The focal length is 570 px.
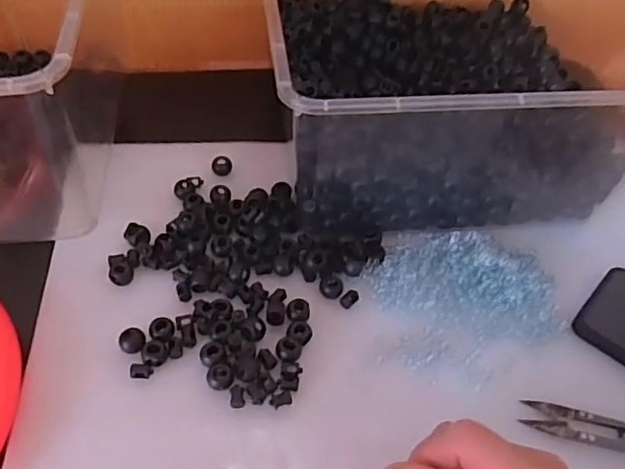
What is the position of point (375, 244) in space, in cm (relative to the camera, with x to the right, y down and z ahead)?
(4.9, 0.8, 45.2)

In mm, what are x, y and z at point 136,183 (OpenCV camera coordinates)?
(-146, -41, 469)

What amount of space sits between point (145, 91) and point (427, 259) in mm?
354

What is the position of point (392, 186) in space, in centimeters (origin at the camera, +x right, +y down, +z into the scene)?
(5.8, -3.4, 42.9)

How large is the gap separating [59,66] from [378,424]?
0.286 metres

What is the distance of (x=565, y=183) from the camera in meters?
0.452

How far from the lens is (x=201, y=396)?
1.198 feet

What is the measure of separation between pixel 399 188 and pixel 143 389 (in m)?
0.233

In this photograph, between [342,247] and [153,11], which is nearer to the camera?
[342,247]

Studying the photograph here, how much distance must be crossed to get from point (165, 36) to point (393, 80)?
9.34 inches

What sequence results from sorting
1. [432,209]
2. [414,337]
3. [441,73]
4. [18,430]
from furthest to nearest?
[441,73]
[432,209]
[414,337]
[18,430]

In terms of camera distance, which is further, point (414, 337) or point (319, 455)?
point (414, 337)

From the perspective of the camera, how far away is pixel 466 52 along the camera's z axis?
56.0 centimetres

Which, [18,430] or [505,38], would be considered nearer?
[18,430]

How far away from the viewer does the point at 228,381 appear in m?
0.371

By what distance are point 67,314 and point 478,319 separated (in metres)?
0.298

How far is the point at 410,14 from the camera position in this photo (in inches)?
23.76

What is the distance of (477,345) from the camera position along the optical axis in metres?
0.409

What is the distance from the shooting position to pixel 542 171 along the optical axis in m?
0.438

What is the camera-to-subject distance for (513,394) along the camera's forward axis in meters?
0.388

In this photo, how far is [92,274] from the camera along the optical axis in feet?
1.384

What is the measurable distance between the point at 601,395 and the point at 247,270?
0.865 feet

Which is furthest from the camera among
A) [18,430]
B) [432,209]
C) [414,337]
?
[432,209]
